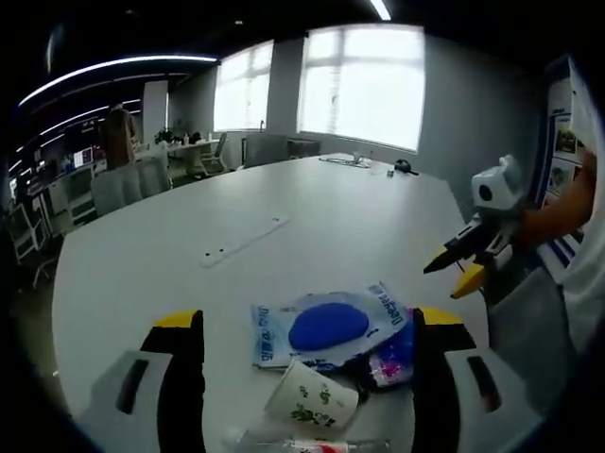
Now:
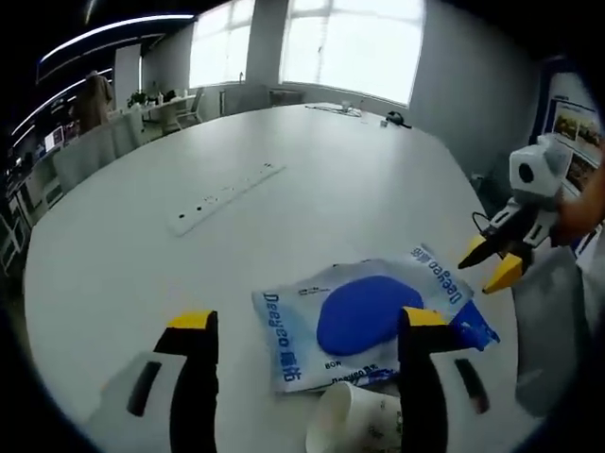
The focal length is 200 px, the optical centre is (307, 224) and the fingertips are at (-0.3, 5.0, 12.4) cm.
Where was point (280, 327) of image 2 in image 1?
[265, 328]
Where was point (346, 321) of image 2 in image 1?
[309, 329]
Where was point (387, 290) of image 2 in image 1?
[344, 312]
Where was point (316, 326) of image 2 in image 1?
[289, 331]
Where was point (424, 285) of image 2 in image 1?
[373, 310]
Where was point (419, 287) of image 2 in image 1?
[368, 312]
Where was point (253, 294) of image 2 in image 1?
[252, 306]
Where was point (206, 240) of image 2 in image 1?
[225, 272]
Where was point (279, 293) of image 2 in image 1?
[269, 308]
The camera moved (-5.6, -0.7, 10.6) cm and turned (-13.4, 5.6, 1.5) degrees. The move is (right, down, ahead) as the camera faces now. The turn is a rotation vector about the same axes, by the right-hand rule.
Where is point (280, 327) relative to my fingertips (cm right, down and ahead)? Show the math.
In image 1: (265, 328)
Lens distortion: too large to triangulate
Depth by eye ≈ 16.0 cm
Right of the camera ≈ -2.4 cm
Down from the camera ≈ 9.2 cm
Offset = (right, down, depth) - fingertips = (-2.4, 9.2, 16.0) - (-0.3, 5.0, 12.4) = (-2.1, 4.2, 3.6) cm
Would closing now pinch that exact spot? no
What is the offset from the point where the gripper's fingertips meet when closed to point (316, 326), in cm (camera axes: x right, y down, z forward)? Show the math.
In image 1: (289, 331)
Lens distortion: too large to triangulate
Depth by eye ≈ 16.8 cm
Right of the camera ≈ 0.8 cm
Down from the camera ≈ 9.4 cm
Offset = (right, down, depth) - fingertips = (0.8, 9.4, 16.8) - (-0.3, 5.0, 12.4) = (1.1, 4.4, 4.4) cm
Would closing now pinch that exact spot? no
